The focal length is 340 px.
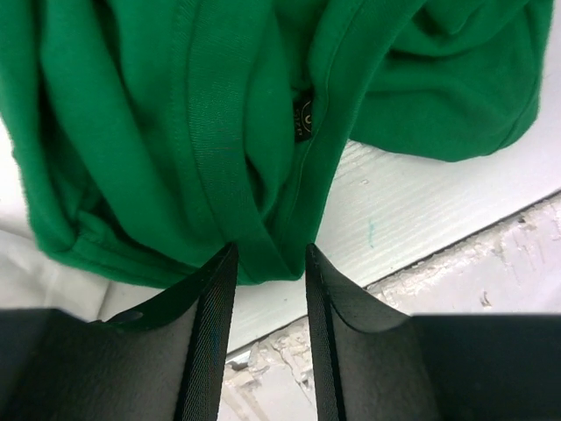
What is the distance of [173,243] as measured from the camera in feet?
0.424

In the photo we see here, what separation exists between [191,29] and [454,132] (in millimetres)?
121

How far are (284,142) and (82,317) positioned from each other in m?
0.141

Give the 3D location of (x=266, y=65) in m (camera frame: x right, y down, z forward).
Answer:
(-0.006, -0.046, 0.106)

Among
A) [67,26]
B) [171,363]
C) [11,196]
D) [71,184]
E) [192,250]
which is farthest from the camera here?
[11,196]

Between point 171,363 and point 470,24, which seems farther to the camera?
point 470,24

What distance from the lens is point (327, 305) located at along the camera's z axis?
0.271 feet

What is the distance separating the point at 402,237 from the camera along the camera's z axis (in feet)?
0.620

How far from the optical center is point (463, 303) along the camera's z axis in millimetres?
200

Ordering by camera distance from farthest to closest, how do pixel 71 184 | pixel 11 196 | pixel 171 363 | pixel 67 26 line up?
pixel 11 196
pixel 71 184
pixel 67 26
pixel 171 363

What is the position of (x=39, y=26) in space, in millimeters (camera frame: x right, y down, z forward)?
(-66, -50, 91)

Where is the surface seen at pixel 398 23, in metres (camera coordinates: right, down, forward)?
(0.034, -0.057, 0.101)

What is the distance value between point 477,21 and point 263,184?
0.100 metres

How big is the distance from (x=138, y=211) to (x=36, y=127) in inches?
1.50

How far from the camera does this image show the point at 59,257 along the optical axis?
4.58 inches

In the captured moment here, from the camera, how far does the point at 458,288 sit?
197mm

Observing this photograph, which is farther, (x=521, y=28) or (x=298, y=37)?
(x=521, y=28)

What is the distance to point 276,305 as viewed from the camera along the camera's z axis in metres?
0.194

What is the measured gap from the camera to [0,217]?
0.542ft

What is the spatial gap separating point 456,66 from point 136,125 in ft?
0.410

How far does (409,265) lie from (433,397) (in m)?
0.174

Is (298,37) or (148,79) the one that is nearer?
(148,79)

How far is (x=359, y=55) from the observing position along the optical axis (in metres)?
0.109
